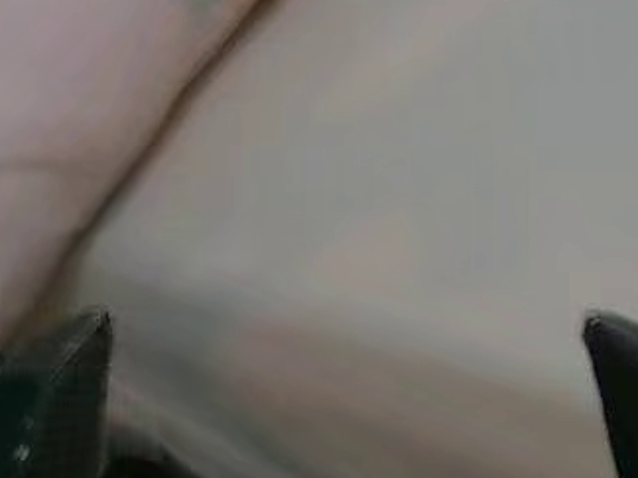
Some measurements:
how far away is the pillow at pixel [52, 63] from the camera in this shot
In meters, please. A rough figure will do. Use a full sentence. The camera is separated from the pillow at pixel [52, 63] by 0.29 m.
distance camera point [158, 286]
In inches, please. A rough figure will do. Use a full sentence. Point [158, 286] appears at a camera distance of 13 in.
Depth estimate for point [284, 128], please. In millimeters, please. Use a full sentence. Relative to the camera, point [284, 128] sits at a depth of 342 mm.
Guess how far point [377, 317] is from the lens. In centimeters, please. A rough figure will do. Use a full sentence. The distance from the camera to point [377, 317] is 27 cm.
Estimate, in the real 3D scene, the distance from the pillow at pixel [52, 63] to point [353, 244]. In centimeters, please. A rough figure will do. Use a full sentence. The straight-line distance between the pillow at pixel [52, 63] and point [353, 244] is 13 cm.
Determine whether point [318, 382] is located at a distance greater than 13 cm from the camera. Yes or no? yes
